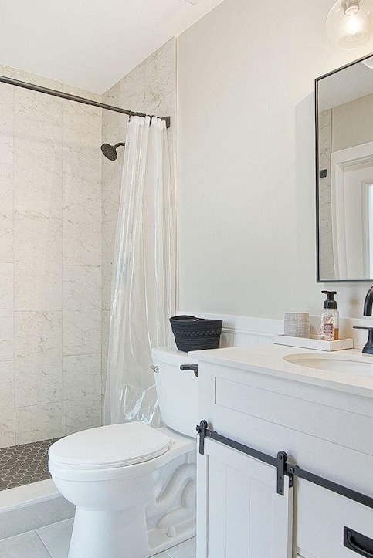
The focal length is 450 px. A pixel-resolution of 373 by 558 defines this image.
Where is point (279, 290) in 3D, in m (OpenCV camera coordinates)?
(0.37, 0.05, 1.81)

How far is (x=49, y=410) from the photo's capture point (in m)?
2.86

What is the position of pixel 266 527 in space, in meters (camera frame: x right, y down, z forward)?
(0.20, 0.61, 1.12)

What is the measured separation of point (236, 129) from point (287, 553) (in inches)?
64.2

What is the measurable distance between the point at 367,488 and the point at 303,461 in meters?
0.16

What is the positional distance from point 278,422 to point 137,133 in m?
1.76

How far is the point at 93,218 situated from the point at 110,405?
1.31 metres

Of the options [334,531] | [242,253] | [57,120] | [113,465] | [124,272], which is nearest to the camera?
[334,531]

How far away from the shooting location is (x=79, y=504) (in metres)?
1.62

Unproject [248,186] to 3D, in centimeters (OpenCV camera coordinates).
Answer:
(27, -40, 196)

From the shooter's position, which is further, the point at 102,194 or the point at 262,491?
the point at 102,194

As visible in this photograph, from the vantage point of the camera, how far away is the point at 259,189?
190cm

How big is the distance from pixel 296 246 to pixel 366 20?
2.53ft

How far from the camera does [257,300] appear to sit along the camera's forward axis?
6.25ft

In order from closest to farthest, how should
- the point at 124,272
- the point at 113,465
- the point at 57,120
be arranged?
the point at 113,465 < the point at 124,272 < the point at 57,120

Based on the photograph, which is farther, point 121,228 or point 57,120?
point 57,120

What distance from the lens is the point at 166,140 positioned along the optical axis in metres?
2.43

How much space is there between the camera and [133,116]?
240 centimetres

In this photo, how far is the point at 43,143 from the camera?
2.86 meters

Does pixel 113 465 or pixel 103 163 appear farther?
pixel 103 163

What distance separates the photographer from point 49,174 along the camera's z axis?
288cm

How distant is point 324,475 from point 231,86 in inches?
66.5

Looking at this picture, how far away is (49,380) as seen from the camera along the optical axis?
2866 mm
